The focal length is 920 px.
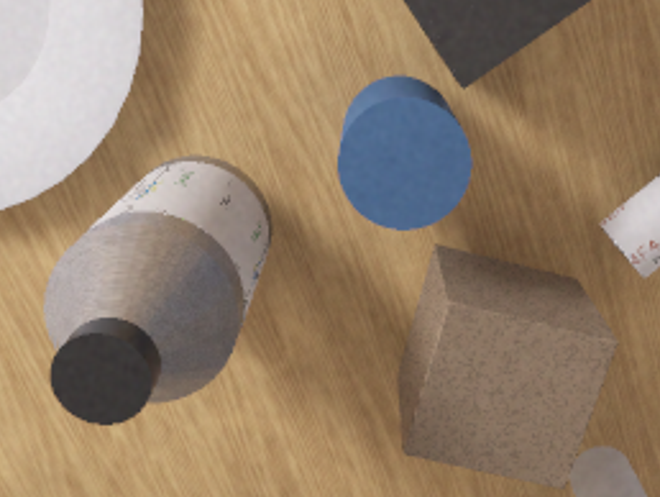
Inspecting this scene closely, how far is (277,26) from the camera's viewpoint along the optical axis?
41.5 cm

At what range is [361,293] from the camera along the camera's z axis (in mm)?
449

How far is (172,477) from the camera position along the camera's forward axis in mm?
483

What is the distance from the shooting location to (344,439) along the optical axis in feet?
1.550

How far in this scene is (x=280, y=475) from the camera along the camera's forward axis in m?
0.480

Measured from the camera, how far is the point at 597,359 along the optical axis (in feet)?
1.203

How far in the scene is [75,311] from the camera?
30.2cm

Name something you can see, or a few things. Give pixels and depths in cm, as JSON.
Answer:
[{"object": "box", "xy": [502, 367], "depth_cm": 36.9}, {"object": "bottle", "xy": [157, 290], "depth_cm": 30.2}, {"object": "cylinder", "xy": [402, 154], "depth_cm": 35.6}]

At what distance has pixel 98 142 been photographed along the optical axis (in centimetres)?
41.7
